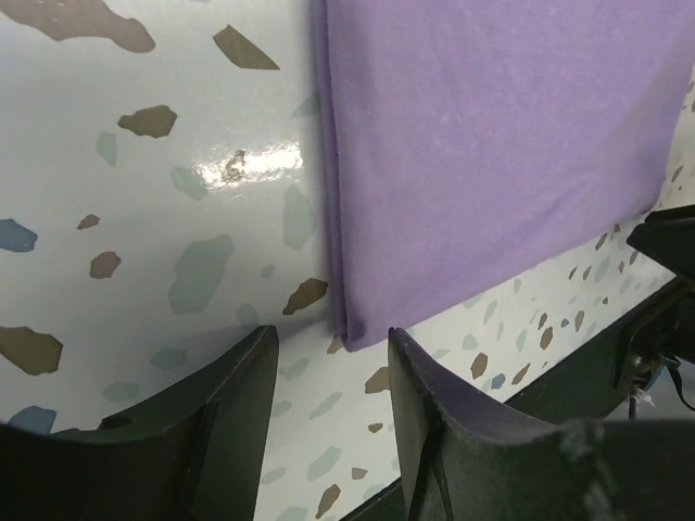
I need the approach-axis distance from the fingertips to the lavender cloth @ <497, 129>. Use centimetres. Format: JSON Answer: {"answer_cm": 7.9}
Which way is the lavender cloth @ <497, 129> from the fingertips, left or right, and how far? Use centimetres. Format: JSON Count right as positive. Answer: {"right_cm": 6.9}
